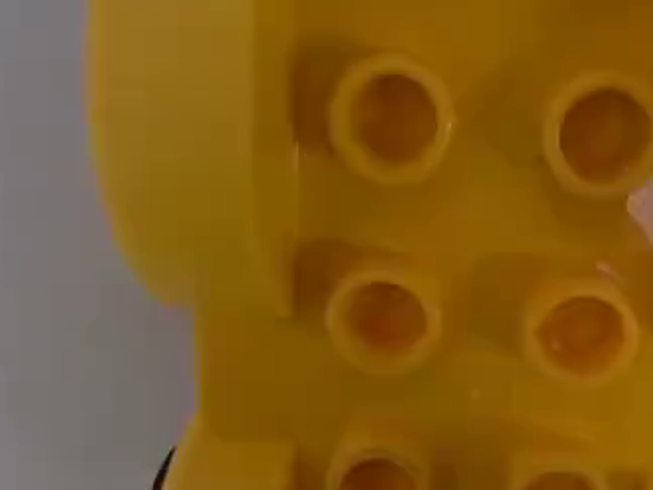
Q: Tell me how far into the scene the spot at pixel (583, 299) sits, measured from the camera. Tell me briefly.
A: Looks like 62 mm.
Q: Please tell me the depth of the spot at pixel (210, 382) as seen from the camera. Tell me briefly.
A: It's about 73 mm away.
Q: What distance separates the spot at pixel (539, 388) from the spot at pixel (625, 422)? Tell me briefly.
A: Approximately 9 mm.
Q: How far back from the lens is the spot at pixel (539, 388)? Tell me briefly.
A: It's 67 mm away.
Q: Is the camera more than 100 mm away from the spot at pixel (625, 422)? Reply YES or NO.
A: NO.
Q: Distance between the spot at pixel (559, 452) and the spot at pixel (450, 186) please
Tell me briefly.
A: It comes to 25 mm.
